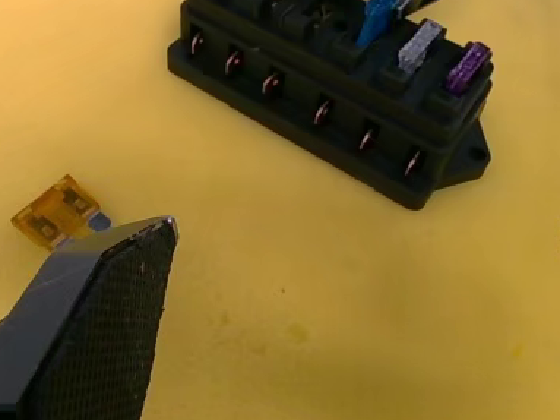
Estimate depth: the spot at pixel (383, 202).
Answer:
175 mm
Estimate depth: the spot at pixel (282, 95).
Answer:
180 mm
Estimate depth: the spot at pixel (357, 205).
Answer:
174 mm
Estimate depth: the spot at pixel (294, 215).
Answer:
171 mm
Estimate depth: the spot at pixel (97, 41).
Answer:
200 mm
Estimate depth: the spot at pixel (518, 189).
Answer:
181 mm
